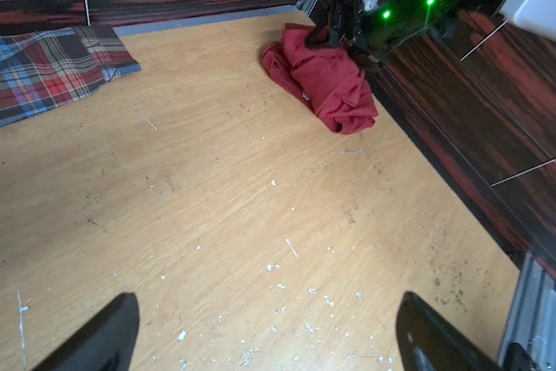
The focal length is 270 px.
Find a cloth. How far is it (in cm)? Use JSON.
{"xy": [318, 74], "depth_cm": 48.0}
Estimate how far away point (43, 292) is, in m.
0.253
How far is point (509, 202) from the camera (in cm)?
55.9
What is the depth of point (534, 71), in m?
0.460
